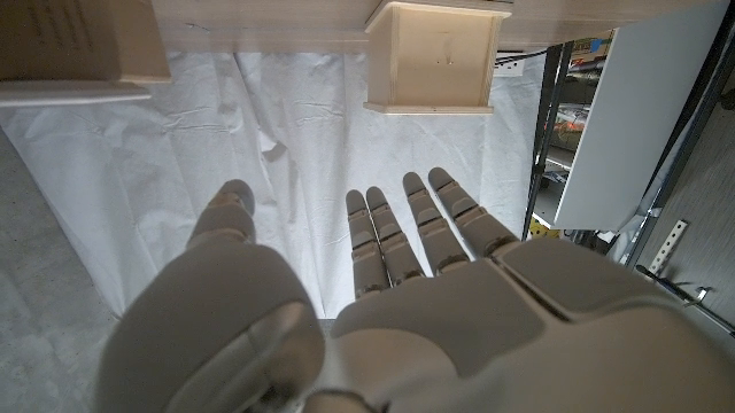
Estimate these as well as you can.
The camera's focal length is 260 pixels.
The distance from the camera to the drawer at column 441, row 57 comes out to 12.6 inches.
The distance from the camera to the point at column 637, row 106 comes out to 50.8 inches.
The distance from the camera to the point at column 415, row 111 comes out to 11.9 inches.
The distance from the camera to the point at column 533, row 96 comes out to 26.8 inches.
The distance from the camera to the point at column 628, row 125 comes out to 52.4 inches.
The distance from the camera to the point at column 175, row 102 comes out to 28.7 inches.
